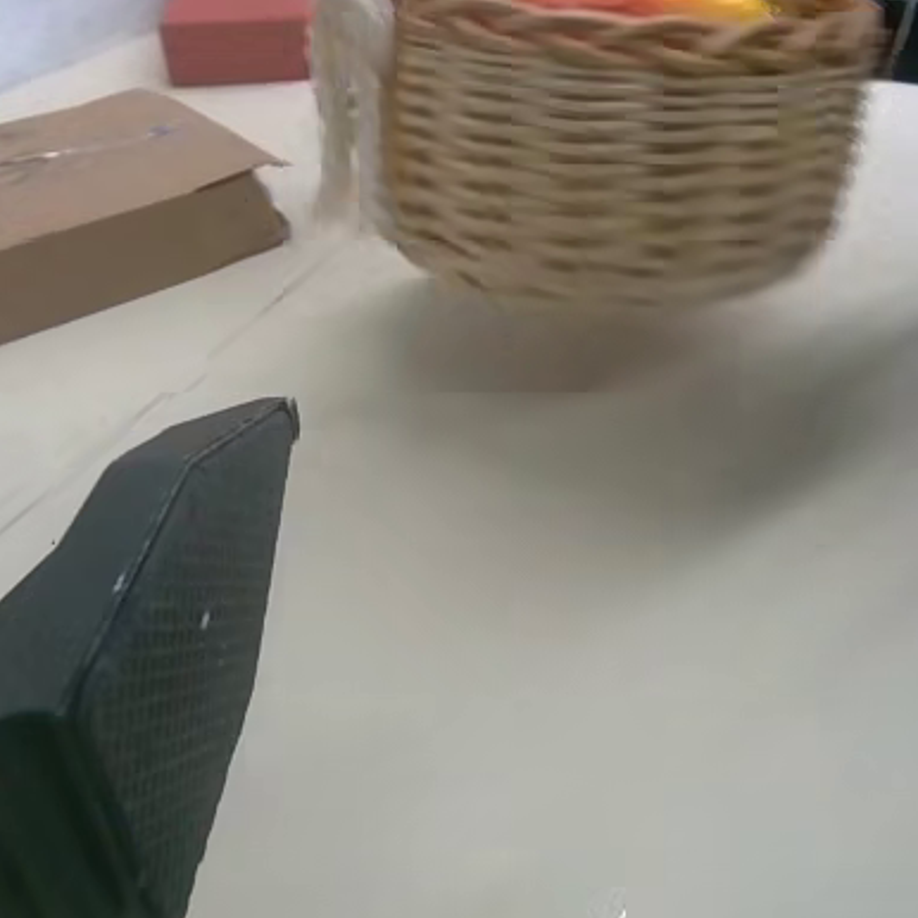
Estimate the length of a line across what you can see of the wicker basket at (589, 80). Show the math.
True size ≈ 19.1 cm
Opposite edges: (320, 3), (853, 156)
Size in the image = √((853 − 320)² + (156 − 3)²) = 555 px
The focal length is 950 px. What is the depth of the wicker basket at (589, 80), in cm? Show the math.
Distance = focal length × true size ÷ size in the image = 950 × 19.1 ÷ 555 = 32.7 cm
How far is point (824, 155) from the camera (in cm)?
32.2
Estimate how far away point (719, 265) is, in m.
0.32
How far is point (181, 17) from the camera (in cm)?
74.6
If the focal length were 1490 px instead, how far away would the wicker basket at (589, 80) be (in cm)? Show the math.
Distance = focal length × true size ÷ size in the image = 1490 × 19.1 ÷ 555 = 51.3 cm
